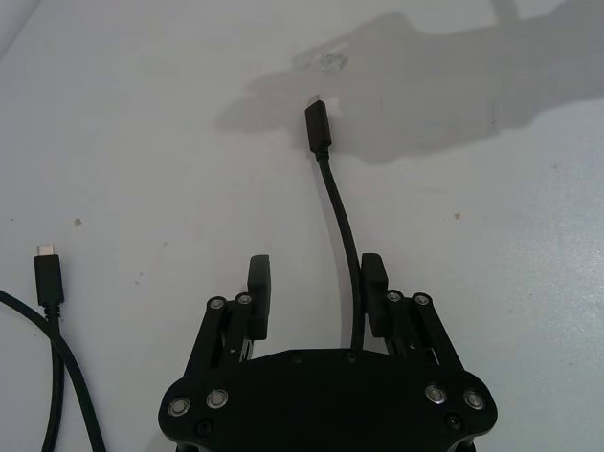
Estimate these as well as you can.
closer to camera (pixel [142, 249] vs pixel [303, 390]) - Pixel [303, 390].
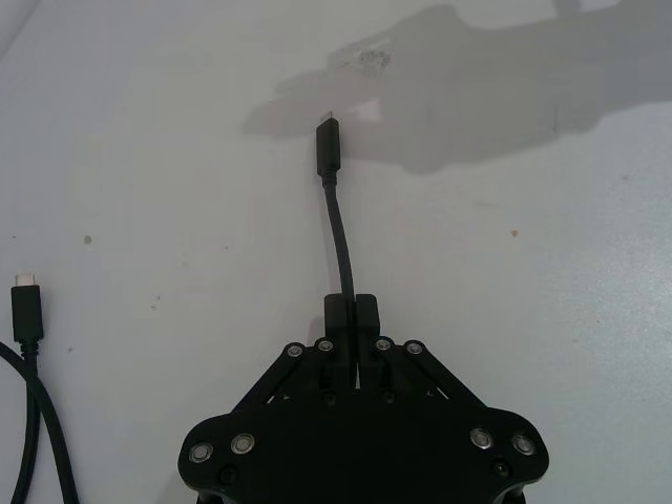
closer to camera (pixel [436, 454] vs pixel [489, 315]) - Pixel [436, 454].
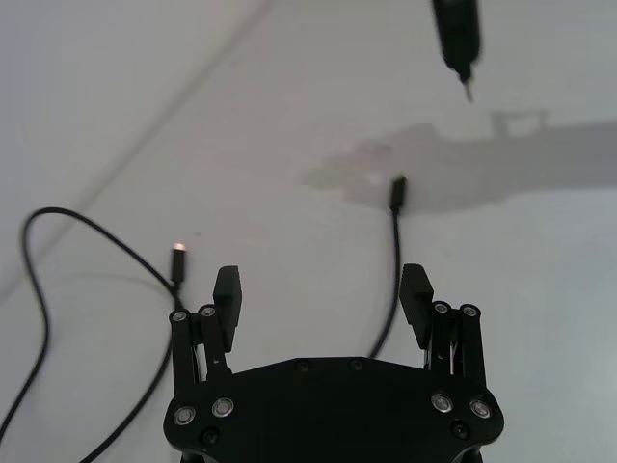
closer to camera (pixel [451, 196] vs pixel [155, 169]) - Pixel [451, 196].
